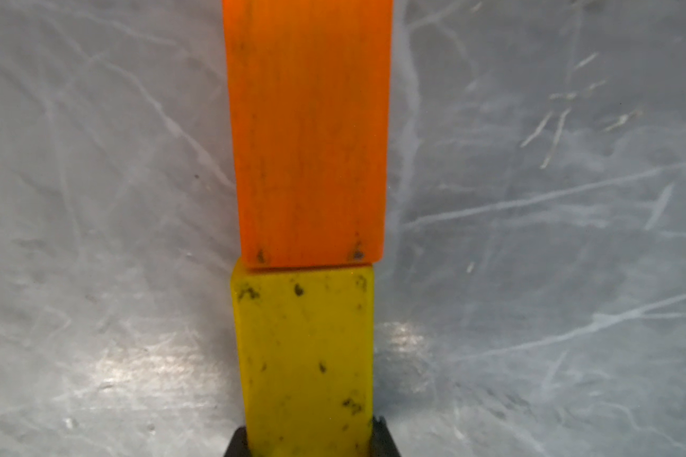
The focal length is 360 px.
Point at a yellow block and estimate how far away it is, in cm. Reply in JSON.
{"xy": [302, 312], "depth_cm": 7.4}
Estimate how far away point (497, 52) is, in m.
0.077
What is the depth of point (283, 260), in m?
0.071
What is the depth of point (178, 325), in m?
0.090
